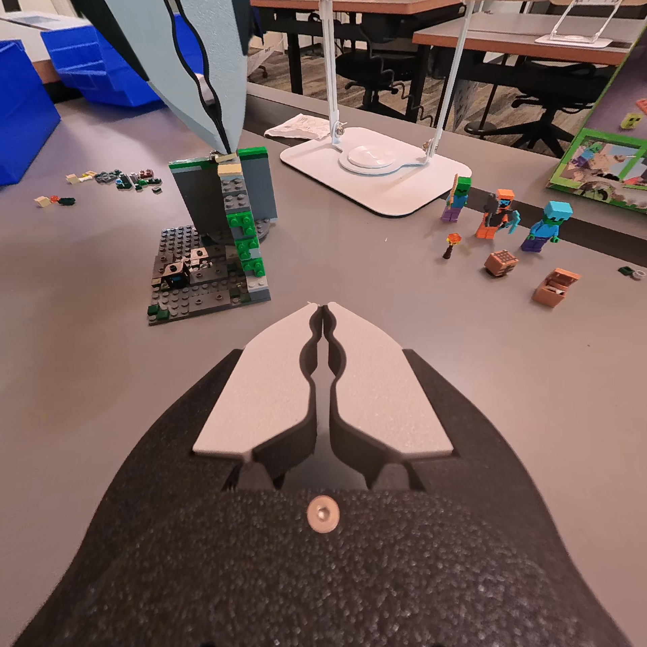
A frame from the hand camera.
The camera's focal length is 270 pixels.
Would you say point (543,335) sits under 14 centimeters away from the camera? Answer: no
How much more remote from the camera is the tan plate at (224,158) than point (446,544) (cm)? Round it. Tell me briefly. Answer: 16 centimeters behind.
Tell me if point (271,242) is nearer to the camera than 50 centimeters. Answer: yes
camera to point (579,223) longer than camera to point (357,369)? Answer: yes
